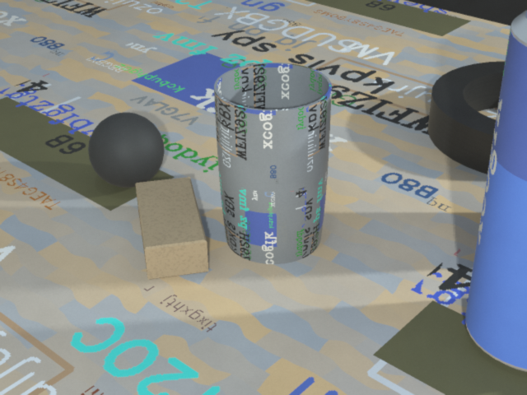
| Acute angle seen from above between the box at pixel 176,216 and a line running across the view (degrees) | 78 |
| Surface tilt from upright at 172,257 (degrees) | 0 |
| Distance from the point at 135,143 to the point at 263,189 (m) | 0.091 |
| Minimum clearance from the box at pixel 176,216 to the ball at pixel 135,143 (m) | 0.012 |
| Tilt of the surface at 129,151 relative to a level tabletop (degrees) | 64 |
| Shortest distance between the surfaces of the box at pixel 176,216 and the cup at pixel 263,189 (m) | 0.011 |
